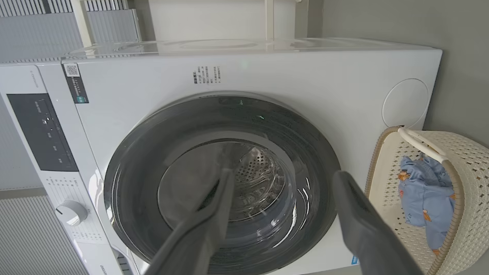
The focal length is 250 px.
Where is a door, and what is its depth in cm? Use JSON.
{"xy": [137, 199], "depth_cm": 46.8}
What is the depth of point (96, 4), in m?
0.944
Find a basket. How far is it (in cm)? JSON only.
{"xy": [487, 193], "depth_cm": 34.5}
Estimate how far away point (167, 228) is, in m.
0.530
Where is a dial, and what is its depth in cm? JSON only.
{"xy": [71, 212], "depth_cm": 47.7}
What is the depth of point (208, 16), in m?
1.121
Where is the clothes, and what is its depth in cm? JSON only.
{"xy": [425, 203], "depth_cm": 42.2}
